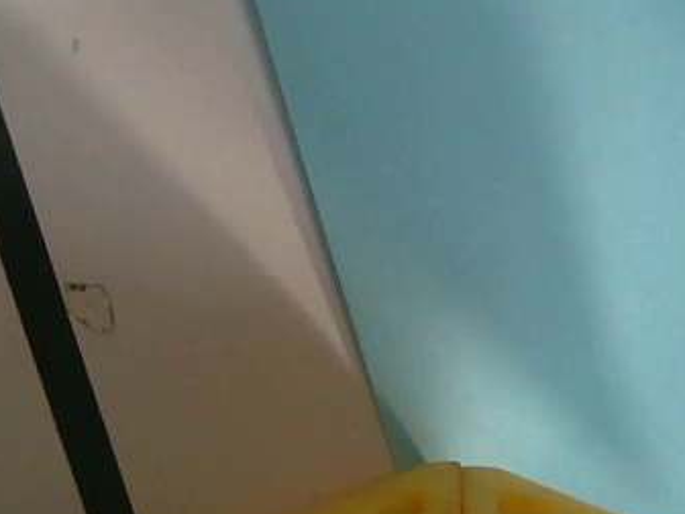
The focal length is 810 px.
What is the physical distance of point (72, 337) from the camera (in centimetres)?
8.1

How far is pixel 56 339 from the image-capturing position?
0.263ft

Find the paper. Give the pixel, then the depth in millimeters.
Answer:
(588, 131), 108 millimeters

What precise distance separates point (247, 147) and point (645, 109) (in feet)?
0.197

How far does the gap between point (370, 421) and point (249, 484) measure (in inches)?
0.59

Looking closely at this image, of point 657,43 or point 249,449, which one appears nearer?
point 249,449

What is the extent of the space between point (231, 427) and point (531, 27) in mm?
63

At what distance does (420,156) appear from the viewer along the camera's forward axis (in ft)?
0.317

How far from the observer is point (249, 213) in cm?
8.8

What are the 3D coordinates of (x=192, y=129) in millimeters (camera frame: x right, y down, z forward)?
(-15, -13, 86)

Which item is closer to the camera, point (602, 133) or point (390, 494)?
point (390, 494)

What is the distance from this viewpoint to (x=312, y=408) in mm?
90

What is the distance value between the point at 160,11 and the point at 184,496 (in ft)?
0.162

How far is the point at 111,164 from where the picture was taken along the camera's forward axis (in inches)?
3.24

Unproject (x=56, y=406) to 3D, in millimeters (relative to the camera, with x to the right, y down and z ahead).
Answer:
(-27, 14, 80)

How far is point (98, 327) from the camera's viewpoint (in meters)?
0.082

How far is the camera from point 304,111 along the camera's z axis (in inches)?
3.57
